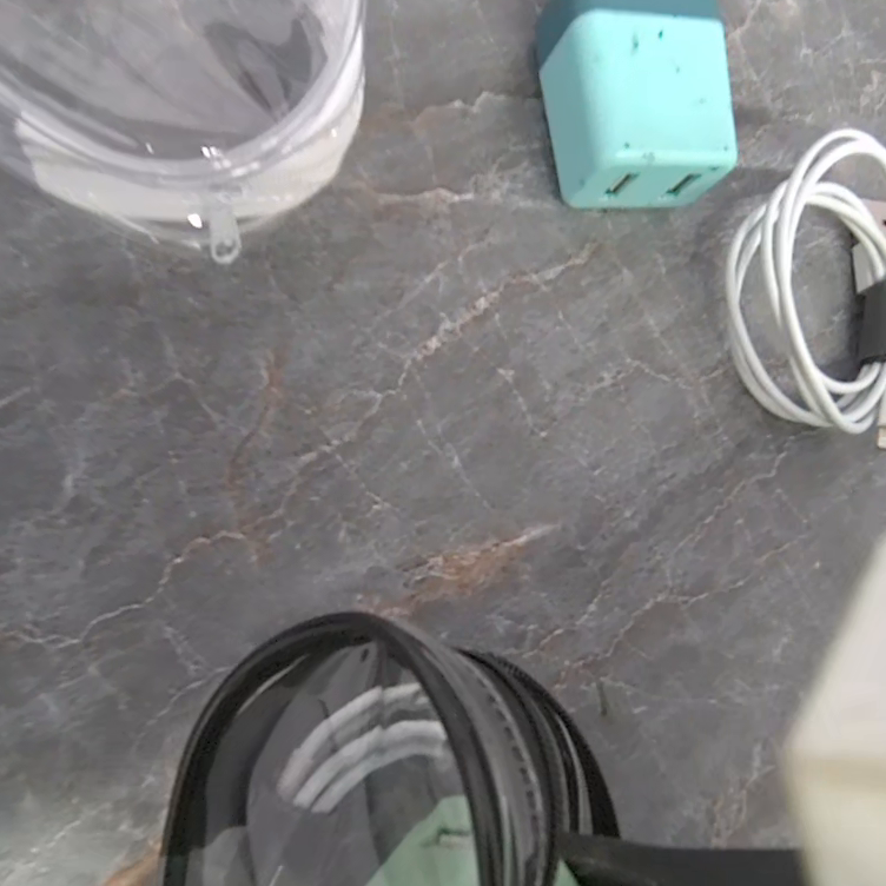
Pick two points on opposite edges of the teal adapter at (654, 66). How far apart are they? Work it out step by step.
Physical size: about 4.5 cm
Edges: (540, 79), (727, 58)
Size in the image = sqrt((727 - 540)^2 + (79 - 58)^2) = 188 px
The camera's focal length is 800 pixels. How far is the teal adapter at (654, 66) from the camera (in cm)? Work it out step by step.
Depth = focal length * physical size / size in the image = 800 * 4.5 / 188 = 19.1 cm
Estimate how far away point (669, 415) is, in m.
0.211
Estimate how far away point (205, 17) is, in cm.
17.7
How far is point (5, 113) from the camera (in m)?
0.139
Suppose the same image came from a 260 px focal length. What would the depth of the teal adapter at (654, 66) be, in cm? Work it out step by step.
Depth = focal length * physical size / size in the image = 260 * 4.5 / 188 = 6.2 cm
